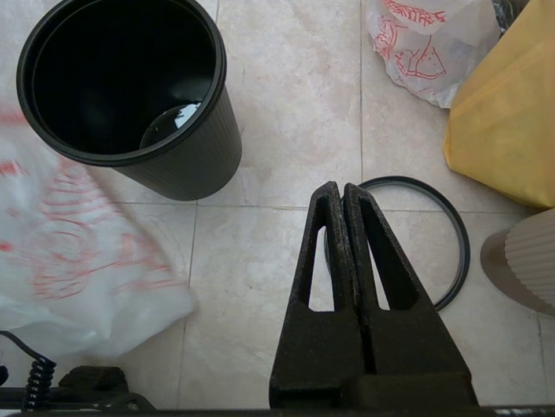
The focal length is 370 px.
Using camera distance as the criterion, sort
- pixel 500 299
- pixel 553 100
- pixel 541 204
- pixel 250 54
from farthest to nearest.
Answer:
pixel 250 54
pixel 500 299
pixel 541 204
pixel 553 100

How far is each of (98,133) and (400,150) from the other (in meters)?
0.515

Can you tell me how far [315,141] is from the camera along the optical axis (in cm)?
69.8

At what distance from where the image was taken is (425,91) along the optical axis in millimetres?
667

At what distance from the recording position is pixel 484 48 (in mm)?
574

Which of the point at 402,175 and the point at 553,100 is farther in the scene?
the point at 402,175

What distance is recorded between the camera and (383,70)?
713 mm

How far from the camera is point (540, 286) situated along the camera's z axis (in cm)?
48.7

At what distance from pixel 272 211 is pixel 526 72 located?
0.446m

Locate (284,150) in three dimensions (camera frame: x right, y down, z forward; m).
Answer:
(0.014, -0.108, 0.700)

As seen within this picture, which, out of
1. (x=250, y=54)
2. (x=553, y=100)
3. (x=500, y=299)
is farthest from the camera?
(x=250, y=54)

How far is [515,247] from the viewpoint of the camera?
1.707 ft

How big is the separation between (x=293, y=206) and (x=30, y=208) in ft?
1.591

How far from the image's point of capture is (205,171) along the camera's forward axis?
57.4 cm

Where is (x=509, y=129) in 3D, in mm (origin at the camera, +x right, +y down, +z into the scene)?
(343, -117, 515)

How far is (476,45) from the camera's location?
1.858ft

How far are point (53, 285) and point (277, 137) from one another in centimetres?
47.7

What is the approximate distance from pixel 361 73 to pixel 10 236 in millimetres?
718

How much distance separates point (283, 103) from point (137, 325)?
0.479m

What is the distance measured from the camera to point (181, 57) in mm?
618

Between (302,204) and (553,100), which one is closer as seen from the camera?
(553,100)

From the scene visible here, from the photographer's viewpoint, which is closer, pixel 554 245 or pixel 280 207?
pixel 554 245

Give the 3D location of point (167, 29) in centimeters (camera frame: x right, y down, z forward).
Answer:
(-16.1, -26.4, 56.2)
